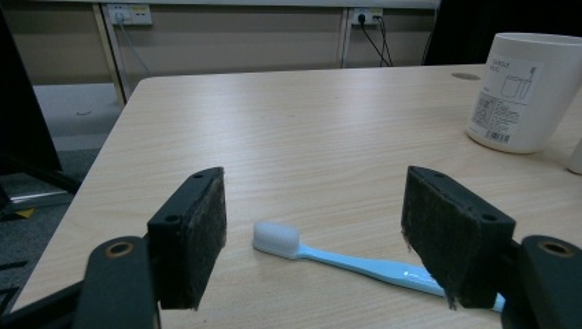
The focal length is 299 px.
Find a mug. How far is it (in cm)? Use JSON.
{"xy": [523, 91], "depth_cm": 24.8}
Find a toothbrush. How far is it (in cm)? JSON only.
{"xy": [344, 259], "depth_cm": 15.6}
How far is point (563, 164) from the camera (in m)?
0.267
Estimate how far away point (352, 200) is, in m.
0.207
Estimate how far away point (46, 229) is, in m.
1.080
